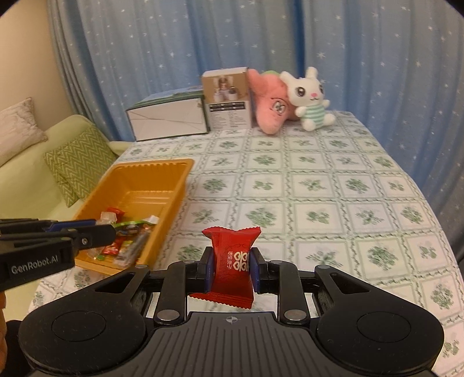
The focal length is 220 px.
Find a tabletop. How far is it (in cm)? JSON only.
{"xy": [319, 180], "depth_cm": 42.6}
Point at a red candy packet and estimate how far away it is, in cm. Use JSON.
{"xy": [232, 261], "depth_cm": 13.4}
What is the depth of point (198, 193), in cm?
44.9
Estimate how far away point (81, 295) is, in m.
0.06
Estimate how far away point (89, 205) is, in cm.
37.9
